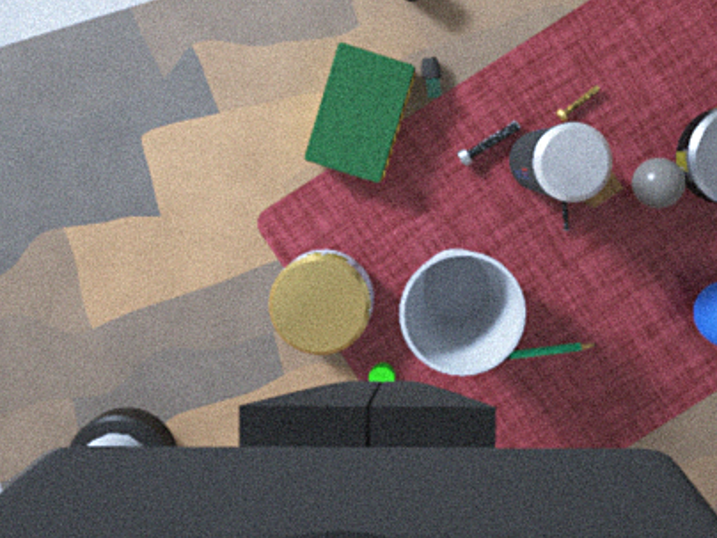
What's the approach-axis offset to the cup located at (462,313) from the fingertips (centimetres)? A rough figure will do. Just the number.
38

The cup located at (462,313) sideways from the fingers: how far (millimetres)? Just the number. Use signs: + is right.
+42

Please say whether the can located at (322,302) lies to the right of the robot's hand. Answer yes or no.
No

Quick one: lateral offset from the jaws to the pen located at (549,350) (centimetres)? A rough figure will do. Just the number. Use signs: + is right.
+12

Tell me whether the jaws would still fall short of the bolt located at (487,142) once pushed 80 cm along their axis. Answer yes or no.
No

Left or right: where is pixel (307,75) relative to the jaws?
left

